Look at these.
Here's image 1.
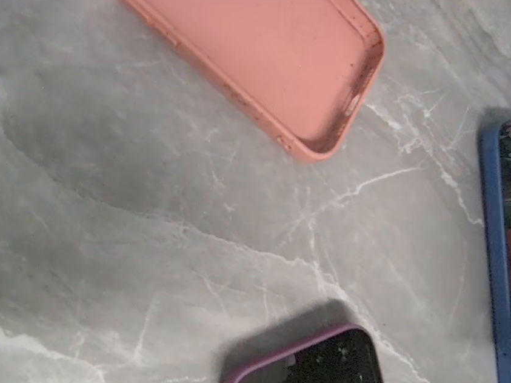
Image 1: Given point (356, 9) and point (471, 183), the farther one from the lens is point (471, 183).
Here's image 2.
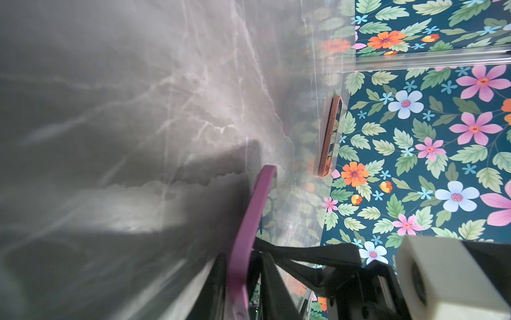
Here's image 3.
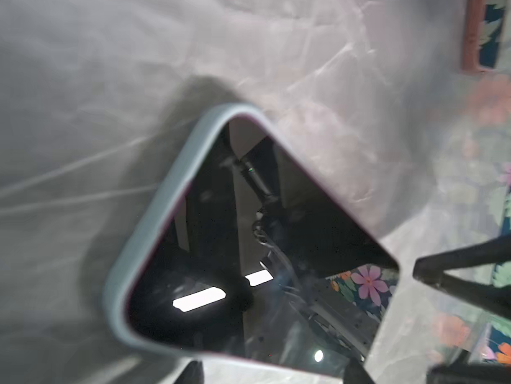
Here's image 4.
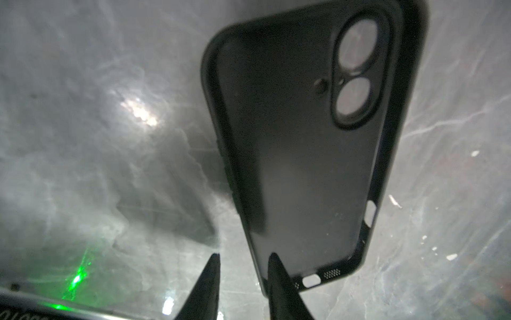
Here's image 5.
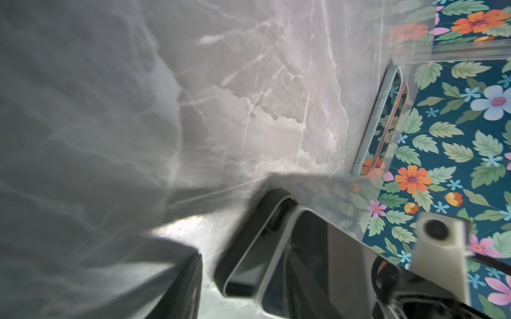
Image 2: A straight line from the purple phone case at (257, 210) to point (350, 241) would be 77 centimetres long.
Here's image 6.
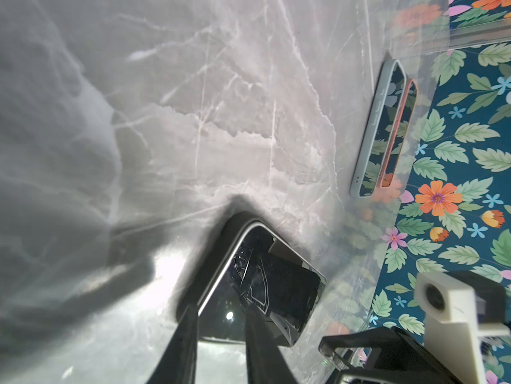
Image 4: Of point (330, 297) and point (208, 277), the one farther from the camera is point (330, 297).
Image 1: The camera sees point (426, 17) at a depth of 25 centimetres.
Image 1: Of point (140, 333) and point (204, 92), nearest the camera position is point (140, 333).
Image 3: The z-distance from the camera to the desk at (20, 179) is 7 centimetres.
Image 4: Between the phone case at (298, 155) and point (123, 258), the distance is 10 centimetres.
